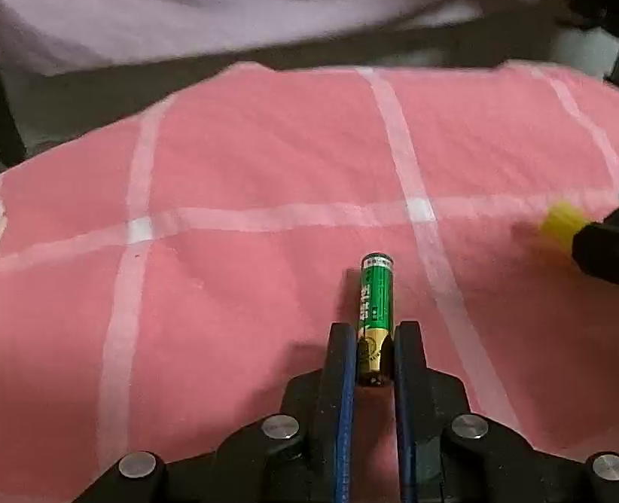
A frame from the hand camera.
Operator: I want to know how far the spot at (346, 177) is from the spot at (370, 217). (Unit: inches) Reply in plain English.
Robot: Close to 0.8 inches.
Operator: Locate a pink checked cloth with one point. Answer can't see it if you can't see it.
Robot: (291, 179)
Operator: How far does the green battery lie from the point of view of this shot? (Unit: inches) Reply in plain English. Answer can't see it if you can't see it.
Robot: 5.1 inches.
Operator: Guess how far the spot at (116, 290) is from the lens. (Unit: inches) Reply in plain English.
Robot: I'd estimate 5.6 inches.
